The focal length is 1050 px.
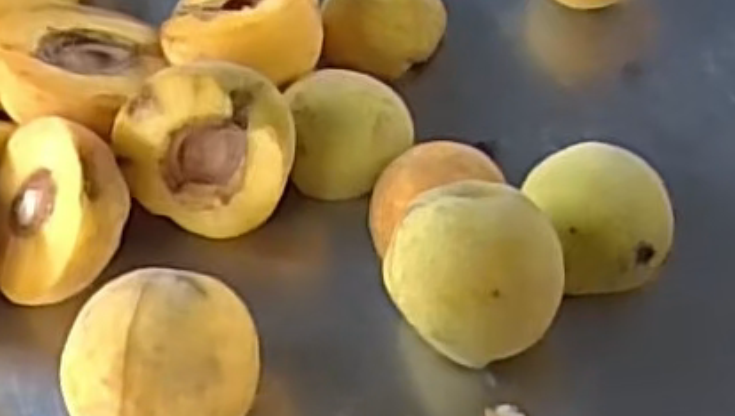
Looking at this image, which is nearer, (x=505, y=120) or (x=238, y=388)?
(x=238, y=388)

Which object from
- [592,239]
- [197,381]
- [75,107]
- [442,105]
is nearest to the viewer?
[197,381]

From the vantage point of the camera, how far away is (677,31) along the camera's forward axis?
0.500 m

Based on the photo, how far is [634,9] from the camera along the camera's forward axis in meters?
0.513

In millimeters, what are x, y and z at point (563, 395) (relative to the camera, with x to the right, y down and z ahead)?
(75, 71, 394)

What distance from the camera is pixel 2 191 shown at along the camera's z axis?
0.448 m

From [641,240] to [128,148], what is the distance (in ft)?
0.696

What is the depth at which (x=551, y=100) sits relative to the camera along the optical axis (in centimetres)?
48.7

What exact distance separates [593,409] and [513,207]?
8.8 centimetres

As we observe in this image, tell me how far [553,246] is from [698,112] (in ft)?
0.457

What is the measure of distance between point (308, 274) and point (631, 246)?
0.137 metres

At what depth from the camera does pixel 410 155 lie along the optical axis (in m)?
0.438

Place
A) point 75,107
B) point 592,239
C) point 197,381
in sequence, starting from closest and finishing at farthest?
point 197,381, point 592,239, point 75,107

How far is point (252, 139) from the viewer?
426mm

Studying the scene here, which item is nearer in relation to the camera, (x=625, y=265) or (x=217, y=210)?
(x=625, y=265)

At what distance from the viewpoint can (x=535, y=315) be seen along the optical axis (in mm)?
376

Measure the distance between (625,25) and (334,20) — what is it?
142 mm

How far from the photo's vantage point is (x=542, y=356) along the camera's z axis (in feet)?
1.325

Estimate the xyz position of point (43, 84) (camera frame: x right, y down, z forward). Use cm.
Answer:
(-13.2, -5.0, 44.6)

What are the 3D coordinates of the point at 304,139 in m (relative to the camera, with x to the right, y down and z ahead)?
(-0.027, -0.029, 0.458)

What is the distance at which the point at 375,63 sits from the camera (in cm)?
49.5

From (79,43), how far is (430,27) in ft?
0.520
